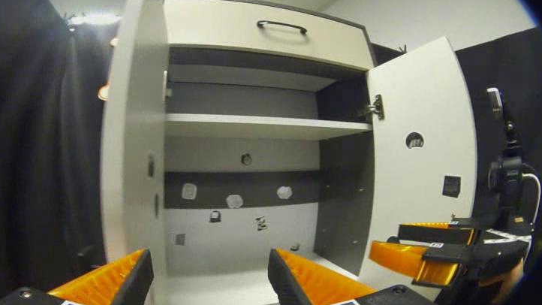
Operator: Is the separation between the point at x=299, y=145 and the camera under 120 centimeters? Reply YES or NO.
Robot: YES
Operator: Is it the point at x=290, y=218 or the point at x=333, y=29 that's closer to the camera?
Robot: point at x=333, y=29
Operator: Compared with the point at x=255, y=8, is the point at x=227, y=219 closer to the camera? Reply YES or NO.
Robot: NO
Operator: Along the viewing direction, how far away is the point at x=42, y=231 (centimetres)? Digits only.
Robot: 45.1
Operator: The point at x=347, y=104 is how far from the camera (centimetres)? Digits only.
Robot: 64.4
